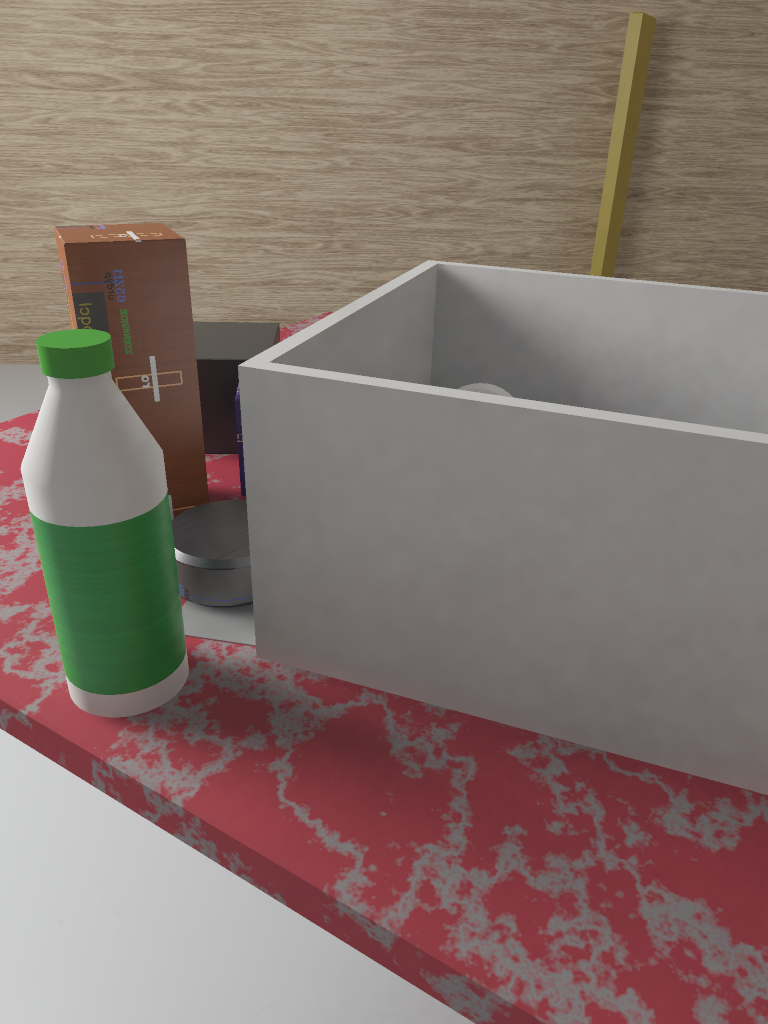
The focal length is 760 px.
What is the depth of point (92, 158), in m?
2.757
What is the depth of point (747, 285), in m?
3.229
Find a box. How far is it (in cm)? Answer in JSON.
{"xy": [146, 335], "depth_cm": 48.1}
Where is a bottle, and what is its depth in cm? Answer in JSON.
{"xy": [104, 533], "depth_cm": 33.7}
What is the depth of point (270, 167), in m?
2.829
